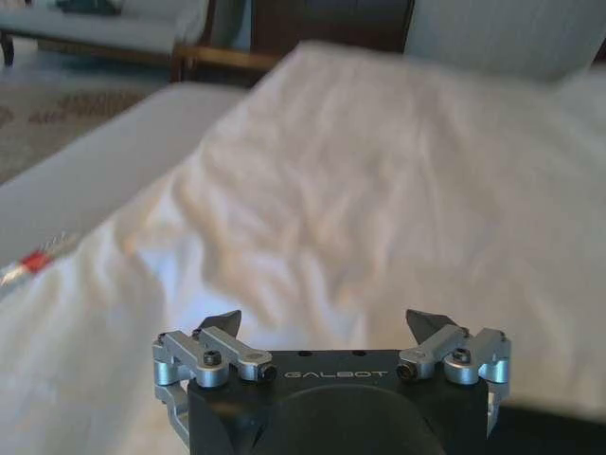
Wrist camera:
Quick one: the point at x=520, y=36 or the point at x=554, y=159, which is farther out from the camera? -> The point at x=520, y=36.
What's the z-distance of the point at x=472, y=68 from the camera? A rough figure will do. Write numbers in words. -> Ten feet.
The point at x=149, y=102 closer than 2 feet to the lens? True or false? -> False.
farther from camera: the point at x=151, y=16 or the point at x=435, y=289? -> The point at x=151, y=16.
